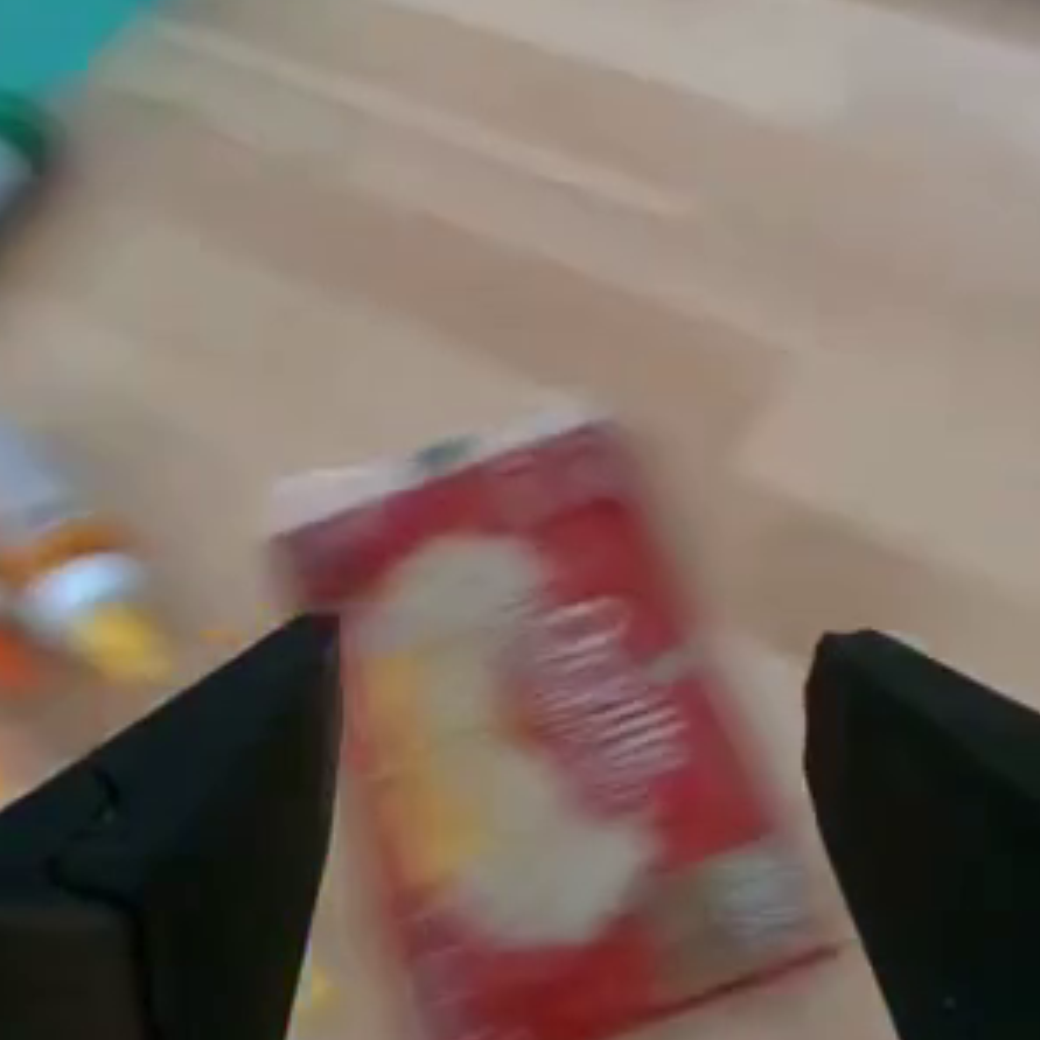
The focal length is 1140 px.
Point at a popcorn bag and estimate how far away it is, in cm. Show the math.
Location: (593, 884)
Opposite edges: (361, 793), (714, 691)
Span in pixels = sqrt((714 - 361)^2 + (793 - 691)^2) = 367 px
Actual span ≈ 9.6 cm
Distance from the camera = focal length * actual span / span in pixels = 1140 * 9.6 / 367 = 29.8 cm
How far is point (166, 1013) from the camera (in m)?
0.06
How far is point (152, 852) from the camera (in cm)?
6.1
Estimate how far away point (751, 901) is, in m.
0.27
